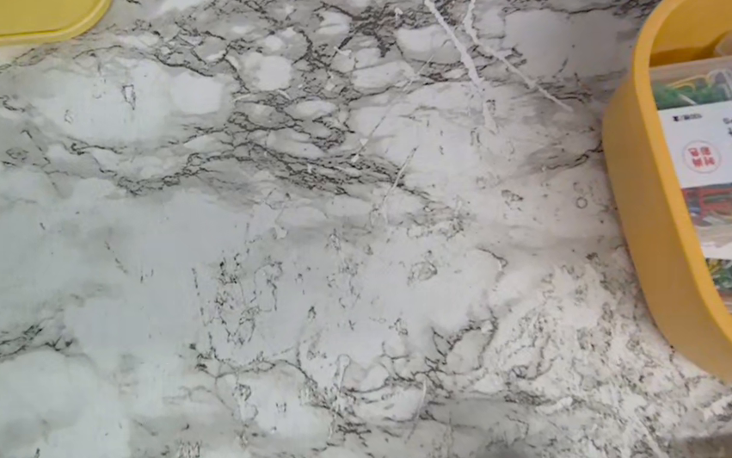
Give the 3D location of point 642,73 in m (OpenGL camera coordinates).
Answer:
(0.105, 0.059, -0.252)

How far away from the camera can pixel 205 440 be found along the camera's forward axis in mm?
267

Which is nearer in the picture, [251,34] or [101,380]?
[101,380]

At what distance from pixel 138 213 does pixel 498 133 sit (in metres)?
0.19

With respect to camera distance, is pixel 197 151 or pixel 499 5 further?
pixel 499 5

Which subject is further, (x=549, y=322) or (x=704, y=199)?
(x=549, y=322)

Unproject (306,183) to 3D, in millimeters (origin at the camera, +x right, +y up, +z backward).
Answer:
(-33, 22, -298)

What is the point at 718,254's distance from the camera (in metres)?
0.28

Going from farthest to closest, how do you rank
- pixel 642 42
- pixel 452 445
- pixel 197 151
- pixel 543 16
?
pixel 543 16, pixel 197 151, pixel 452 445, pixel 642 42

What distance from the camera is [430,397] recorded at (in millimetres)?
279

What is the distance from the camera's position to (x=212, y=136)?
300mm

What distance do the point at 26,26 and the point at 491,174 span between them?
276mm

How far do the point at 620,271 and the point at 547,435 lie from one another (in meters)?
0.08

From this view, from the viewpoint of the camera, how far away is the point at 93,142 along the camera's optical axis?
29.4 centimetres

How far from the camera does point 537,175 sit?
30.6 centimetres

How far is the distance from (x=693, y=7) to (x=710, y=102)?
41 millimetres

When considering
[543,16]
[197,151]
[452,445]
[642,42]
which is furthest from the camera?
[543,16]

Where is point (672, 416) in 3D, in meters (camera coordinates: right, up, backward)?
(0.125, -0.073, -0.286)

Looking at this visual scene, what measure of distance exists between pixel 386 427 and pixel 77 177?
197mm

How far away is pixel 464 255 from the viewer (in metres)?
0.29

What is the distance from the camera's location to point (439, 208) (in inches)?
11.77

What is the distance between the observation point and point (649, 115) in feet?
0.82

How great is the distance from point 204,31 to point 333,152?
10.2 cm
